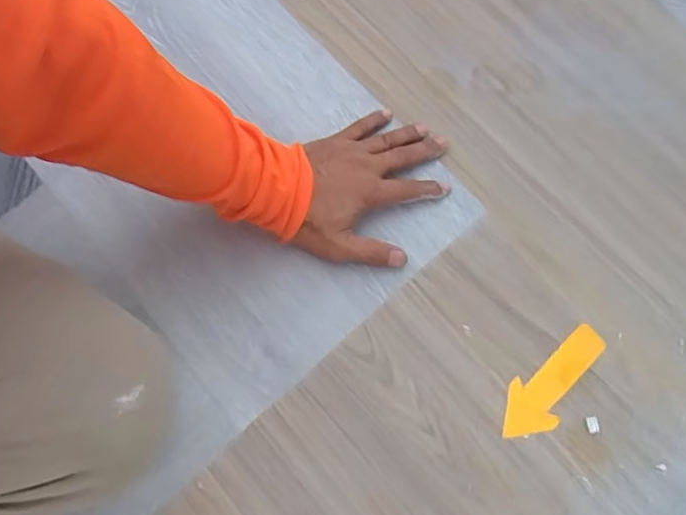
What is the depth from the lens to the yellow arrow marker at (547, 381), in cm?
49.9
